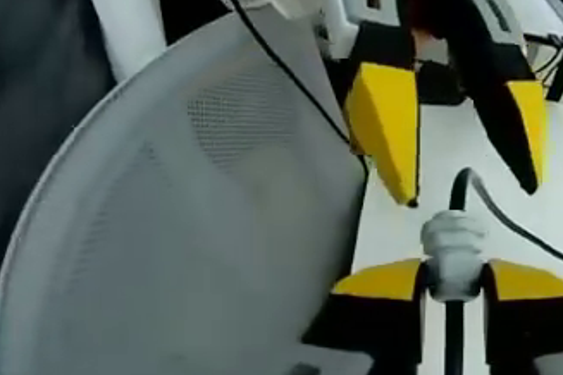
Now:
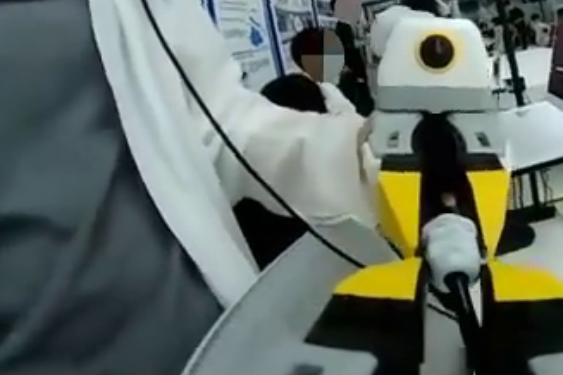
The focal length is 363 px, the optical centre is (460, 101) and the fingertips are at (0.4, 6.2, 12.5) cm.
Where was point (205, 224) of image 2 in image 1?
out of view
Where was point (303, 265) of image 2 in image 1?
[218, 51]
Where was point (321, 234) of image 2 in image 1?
[247, 17]
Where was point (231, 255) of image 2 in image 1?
[140, 13]
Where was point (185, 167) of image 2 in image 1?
out of view
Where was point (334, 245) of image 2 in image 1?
[258, 31]
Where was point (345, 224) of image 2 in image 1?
[264, 9]
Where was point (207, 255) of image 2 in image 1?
[113, 10]
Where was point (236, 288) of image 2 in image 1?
[136, 53]
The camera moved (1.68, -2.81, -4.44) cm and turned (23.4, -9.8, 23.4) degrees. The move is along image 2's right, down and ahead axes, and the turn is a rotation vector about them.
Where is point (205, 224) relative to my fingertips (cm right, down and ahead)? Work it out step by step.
In image 1: out of view, so can't triangulate
Estimated depth: about 22.0 cm
Right of the camera: about -19.8 cm
Down from the camera: about 9.6 cm
From the fingertips = (right, down, depth) - fingertips = (-19.8, 9.6, 22.0) - (0.4, 6.2, 12.5) = (-20.2, 3.4, 9.5) cm
Would closing now pinch that exact spot? no
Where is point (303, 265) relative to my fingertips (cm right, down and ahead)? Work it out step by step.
In image 1: (218, 51)
Lens distortion: too large to triangulate
Estimated depth: about 27.6 cm
Right of the camera: about -13.8 cm
Down from the camera: about 14.5 cm
From the fingertips = (right, down, depth) - fingertips = (-13.8, 14.5, 27.6) - (0.4, 6.2, 12.5) = (-14.2, 8.3, 15.1) cm
Would closing now pinch that exact spot? no
